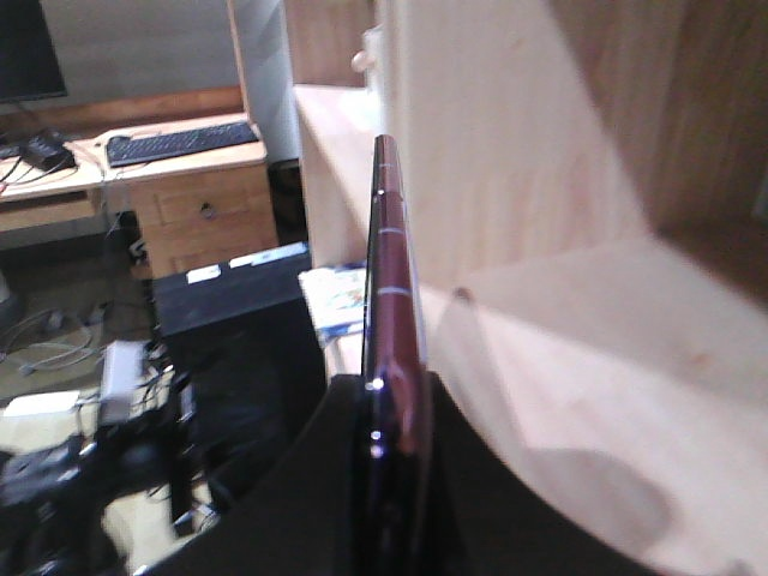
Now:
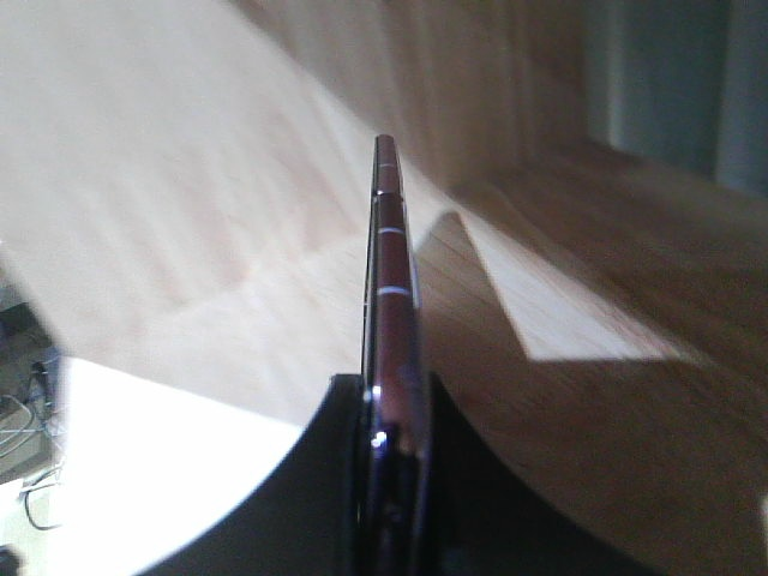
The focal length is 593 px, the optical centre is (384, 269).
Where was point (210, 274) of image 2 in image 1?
[504, 250]
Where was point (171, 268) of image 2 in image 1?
[486, 241]
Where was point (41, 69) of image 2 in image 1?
[479, 110]
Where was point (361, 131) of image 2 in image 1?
[623, 179]
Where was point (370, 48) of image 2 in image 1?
[648, 130]
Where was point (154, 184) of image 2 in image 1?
[501, 187]
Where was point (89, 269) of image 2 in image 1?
[447, 231]
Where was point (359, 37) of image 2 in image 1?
[645, 122]
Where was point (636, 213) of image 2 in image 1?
out of view
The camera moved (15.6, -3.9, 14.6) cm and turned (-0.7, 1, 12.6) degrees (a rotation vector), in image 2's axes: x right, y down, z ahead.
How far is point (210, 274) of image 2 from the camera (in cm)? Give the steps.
In image 1: (504, 250)
Lens distortion: small
Corrected for the turn = (504, 250) rotated by (0.7, -1, -12.6) degrees = (486, 218)
Shift in x = 486 − 210 = 276 px
Pixels from centre = 486 − 384 = 102 px
Depth = (focal length × move right − pixels from centre × move ahead) / shift = (593 × 15.6 − 102 × 14.6) / 276 = (9250.8 − 1489.2) / 276 = 7761.6 / 276 = 28.1 cm
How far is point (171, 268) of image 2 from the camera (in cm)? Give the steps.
In image 1: (486, 241)
Lens distortion: small
Corrected for the turn = (486, 241) rotated by (0.7, -1, -12.6) degrees = (466, 213)
Shift in x = 466 − 171 = 295 px
Pixels from centre = 466 − 384 = 82 px
Depth = (focal length × move right − pixels from centre × move ahead) / shift = (593 × 15.6 − 82 × 14.6) / 295 = (9250.8 − 1197.2) / 295 = 8053.6 / 295 = 27.3 cm
